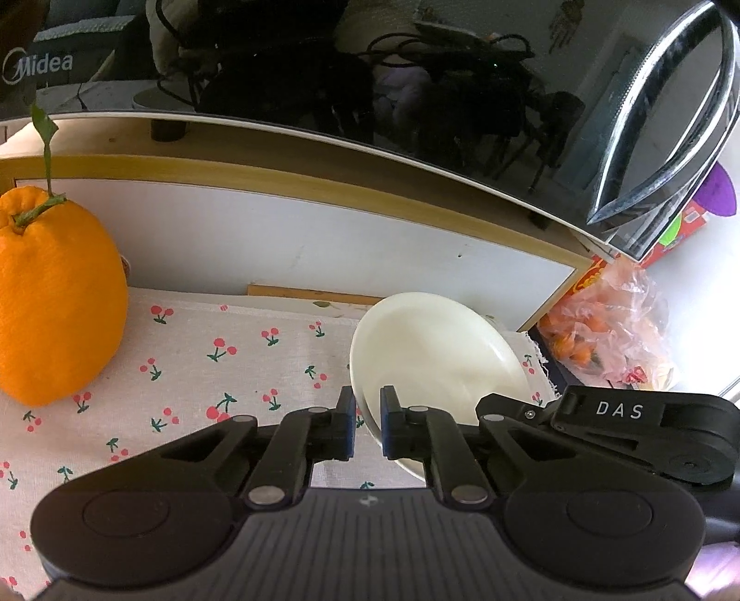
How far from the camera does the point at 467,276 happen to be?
0.28 meters

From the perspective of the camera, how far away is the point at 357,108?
119mm

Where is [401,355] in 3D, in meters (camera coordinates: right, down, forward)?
(0.019, 0.023, 0.192)

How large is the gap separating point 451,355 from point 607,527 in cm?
16.2

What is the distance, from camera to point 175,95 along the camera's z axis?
0.09 meters

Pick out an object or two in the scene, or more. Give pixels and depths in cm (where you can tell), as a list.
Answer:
- cherry-print cloth (208, 361): 17.5 cm
- large orange (56, 301)
- cream-white plate (435, 352): 20.1 cm
- black glossy microwave (370, 70): 10.7 cm

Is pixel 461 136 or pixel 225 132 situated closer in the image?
pixel 461 136

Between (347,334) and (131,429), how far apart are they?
145 mm

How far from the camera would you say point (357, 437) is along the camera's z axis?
0.18 metres

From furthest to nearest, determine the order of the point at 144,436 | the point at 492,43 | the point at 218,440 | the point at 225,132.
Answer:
the point at 225,132
the point at 144,436
the point at 492,43
the point at 218,440

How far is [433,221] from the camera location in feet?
0.74

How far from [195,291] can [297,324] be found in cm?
7.6

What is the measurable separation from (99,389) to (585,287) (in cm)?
57.6

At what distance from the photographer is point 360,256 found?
23.4 cm

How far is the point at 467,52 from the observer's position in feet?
0.35

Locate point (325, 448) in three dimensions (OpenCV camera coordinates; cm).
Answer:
(-1.3, 4.1, 9.8)

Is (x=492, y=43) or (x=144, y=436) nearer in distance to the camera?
(x=492, y=43)

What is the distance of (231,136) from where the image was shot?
177 mm
